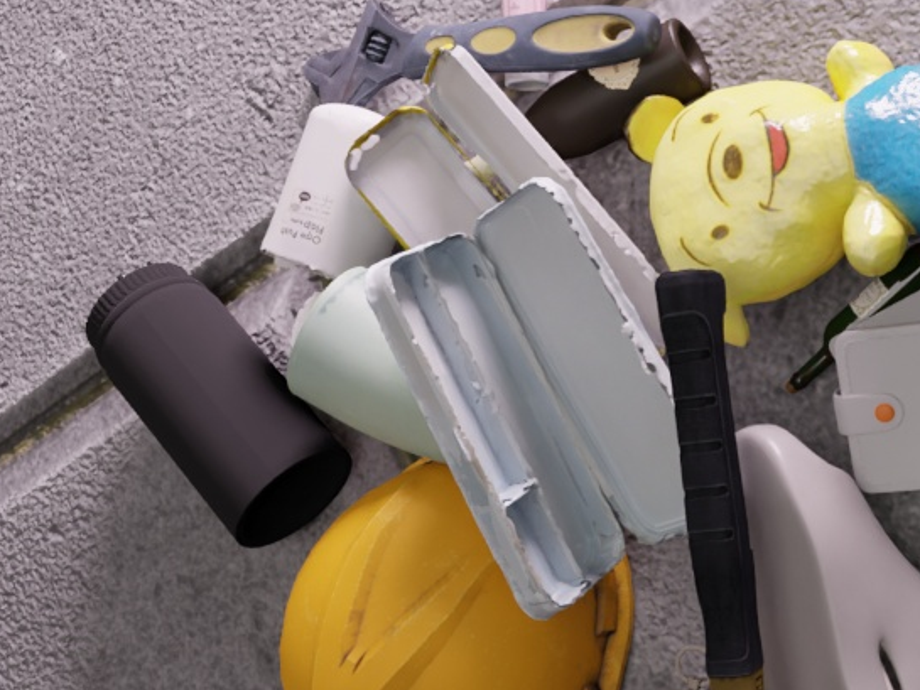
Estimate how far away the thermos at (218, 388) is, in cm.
97.9
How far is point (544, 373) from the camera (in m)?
0.75
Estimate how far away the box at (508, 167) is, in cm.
87.2
